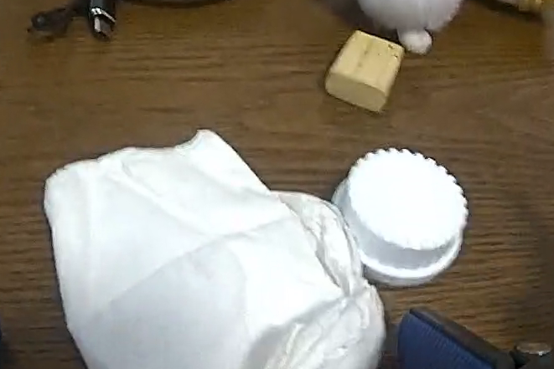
Which horizontal direction in the image must a gripper holding the crumpled white tissue near <213, 313> go to deliver it to the white ribbed cap near <406, 217>, left or right?

right

Rotate the picture 270 degrees clockwise. Does the white ribbed cap near <406, 217> end up below or above the crumpled white tissue near <213, 313>?

above

If you slide a card upward over the picture from the bottom, which of the white ribbed cap near <406, 217> or the crumpled white tissue near <213, 313> disappears sooner?

the crumpled white tissue

A crop window starts centred on the image; to bring it closer to the pale yellow block near <365, 70>, should it slide left or right?

right

